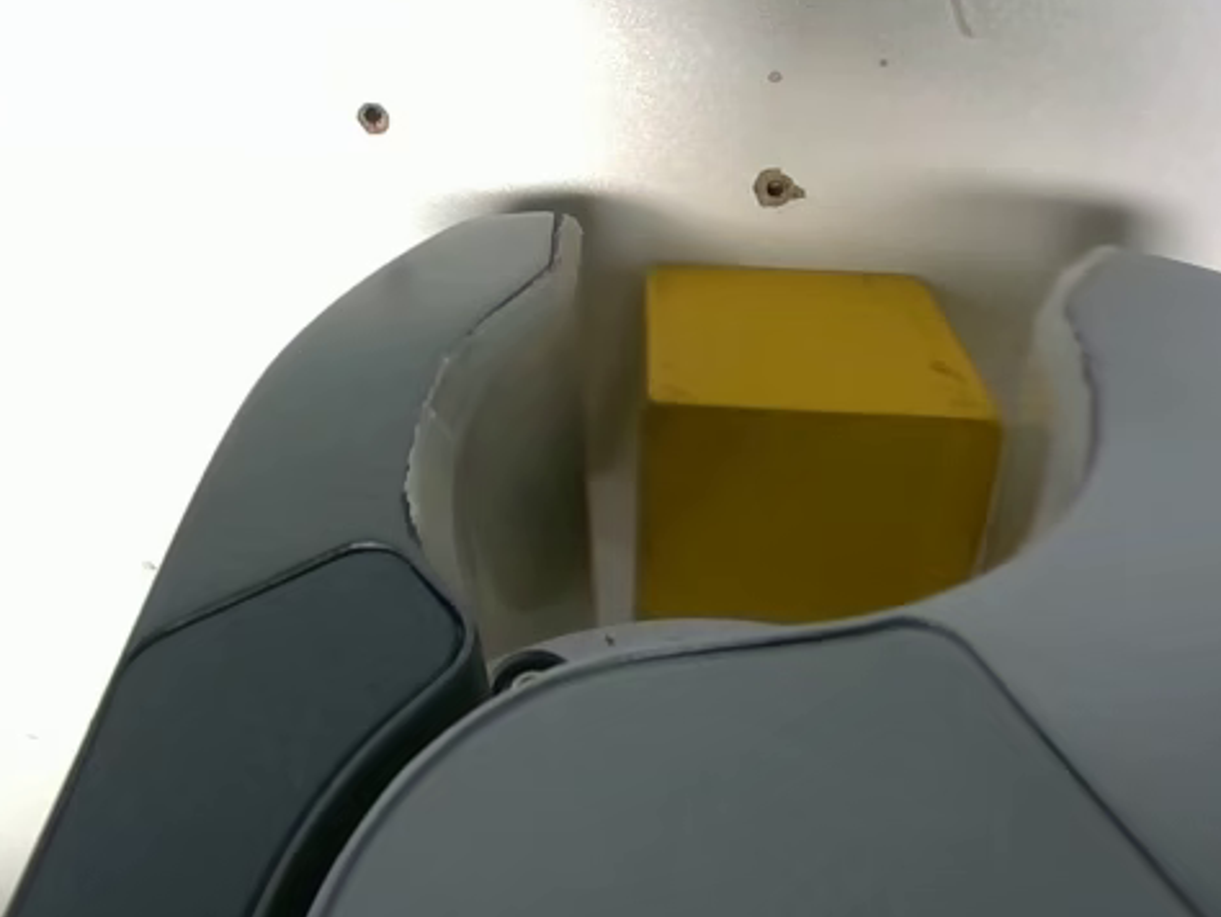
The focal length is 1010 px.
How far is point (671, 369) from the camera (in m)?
0.118
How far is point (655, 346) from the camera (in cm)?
12.4
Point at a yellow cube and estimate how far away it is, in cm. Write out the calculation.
Location: (810, 441)
Opposite edges: (640, 440), (998, 449)
Span in the image = √((998 - 640)² + (449 - 440)²) = 358 px
True span ≈ 3.9 cm
Distance = focal length × true span / span in the image = 1010 × 3.9 / 358 = 11.0 cm
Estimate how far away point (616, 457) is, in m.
0.161
